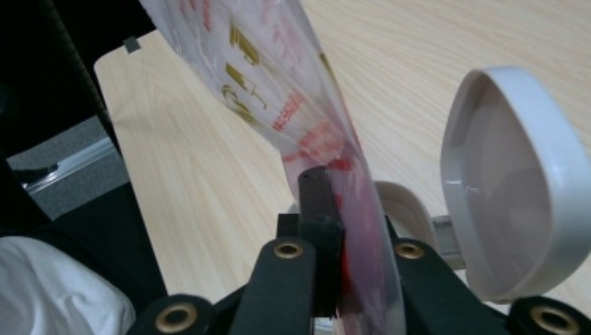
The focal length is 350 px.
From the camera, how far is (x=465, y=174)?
15.0cm

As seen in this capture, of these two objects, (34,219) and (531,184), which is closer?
(531,184)

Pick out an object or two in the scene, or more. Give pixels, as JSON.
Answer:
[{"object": "pouch", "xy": [281, 85]}]

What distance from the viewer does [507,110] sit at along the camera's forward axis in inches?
4.37

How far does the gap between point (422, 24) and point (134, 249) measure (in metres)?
0.449

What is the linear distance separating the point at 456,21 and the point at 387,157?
0.733ft

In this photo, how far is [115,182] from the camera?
1246 mm

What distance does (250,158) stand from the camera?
1.162ft

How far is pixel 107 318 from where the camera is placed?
1.085 ft

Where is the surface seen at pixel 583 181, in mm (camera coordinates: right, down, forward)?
(72, 3, 85)

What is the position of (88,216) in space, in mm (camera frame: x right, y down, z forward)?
(-274, 65, 456)

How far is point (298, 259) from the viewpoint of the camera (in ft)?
0.236

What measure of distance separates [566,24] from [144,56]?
0.542 metres

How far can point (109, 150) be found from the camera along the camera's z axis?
135.1 cm

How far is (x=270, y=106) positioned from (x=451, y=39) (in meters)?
0.359

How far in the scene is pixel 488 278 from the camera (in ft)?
0.436

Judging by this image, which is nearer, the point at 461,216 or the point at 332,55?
the point at 461,216

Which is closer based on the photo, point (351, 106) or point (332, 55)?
point (351, 106)
